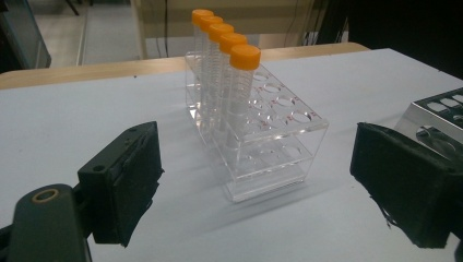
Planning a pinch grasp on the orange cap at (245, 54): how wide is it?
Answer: The orange cap at (245, 54) has a width of 2 cm.
